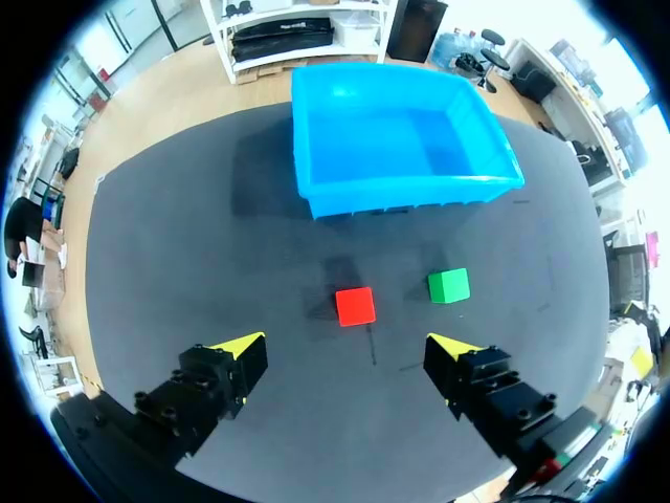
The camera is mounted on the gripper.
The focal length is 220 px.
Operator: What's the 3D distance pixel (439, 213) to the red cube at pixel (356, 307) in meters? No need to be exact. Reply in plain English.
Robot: The distance is about 0.14 m.
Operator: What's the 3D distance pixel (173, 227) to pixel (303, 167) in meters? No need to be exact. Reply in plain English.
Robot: The distance is about 0.18 m.
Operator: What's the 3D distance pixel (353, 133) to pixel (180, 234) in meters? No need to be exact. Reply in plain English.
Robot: The distance is about 0.23 m.
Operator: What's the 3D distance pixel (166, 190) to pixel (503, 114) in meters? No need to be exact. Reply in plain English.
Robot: The distance is about 2.23 m.
